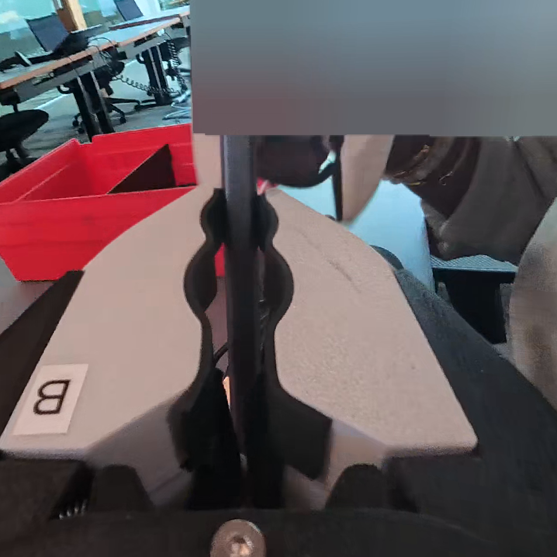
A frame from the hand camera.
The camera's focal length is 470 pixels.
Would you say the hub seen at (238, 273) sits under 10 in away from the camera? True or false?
true
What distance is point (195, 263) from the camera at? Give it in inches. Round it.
4
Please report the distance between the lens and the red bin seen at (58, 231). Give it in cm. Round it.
45
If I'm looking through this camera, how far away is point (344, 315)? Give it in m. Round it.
0.09
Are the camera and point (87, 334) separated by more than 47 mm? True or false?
true
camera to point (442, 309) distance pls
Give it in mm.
89
